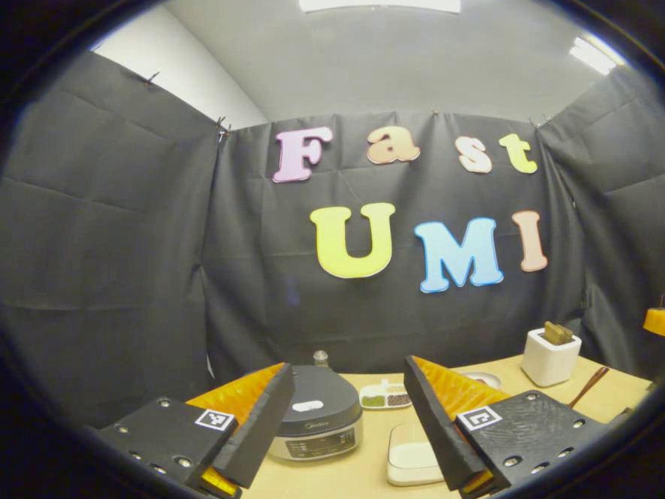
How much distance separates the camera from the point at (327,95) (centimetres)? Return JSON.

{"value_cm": 240.2}

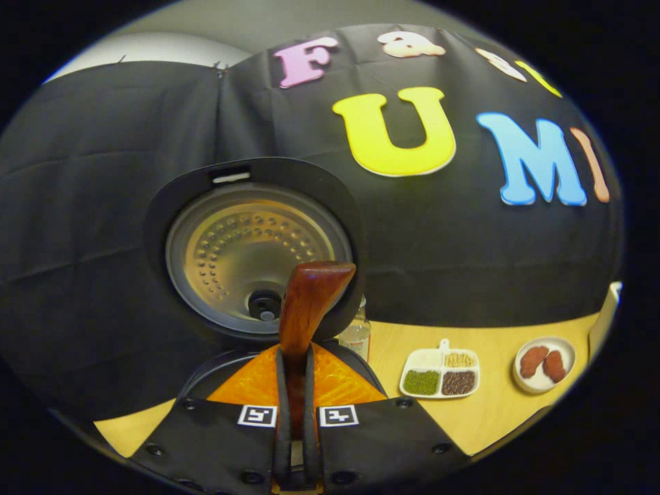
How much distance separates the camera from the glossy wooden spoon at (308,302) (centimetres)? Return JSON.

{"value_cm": 9.9}

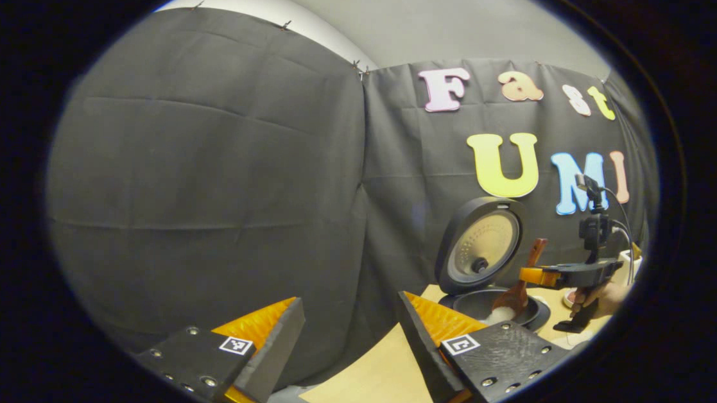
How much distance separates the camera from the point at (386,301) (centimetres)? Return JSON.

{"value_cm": 100.4}

